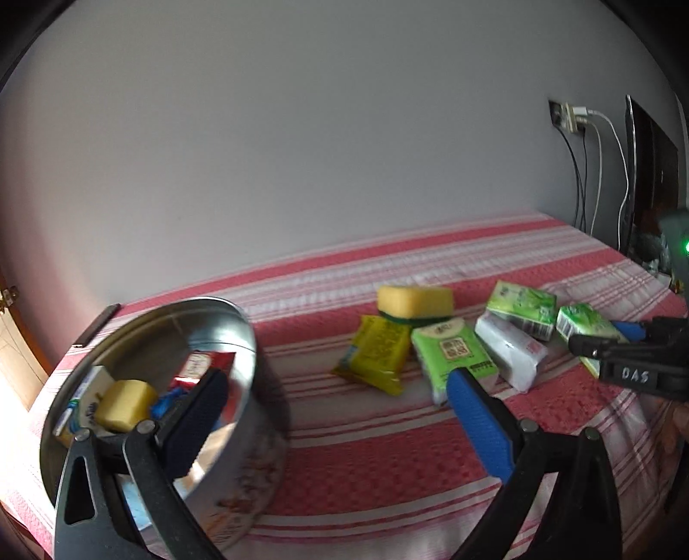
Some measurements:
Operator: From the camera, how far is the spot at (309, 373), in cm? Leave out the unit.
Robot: 22.3
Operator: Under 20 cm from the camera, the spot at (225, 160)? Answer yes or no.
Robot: no
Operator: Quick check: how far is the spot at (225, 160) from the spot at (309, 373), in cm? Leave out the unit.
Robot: 37.6
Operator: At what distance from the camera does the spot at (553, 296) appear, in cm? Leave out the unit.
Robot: 19.5
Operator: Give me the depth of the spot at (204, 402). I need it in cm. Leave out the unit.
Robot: 8.4
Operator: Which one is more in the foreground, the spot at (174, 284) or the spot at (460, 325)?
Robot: spot at (460, 325)
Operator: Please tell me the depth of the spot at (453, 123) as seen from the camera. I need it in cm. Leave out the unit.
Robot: 37.7
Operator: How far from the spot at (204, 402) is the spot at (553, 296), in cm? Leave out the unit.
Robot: 28.8
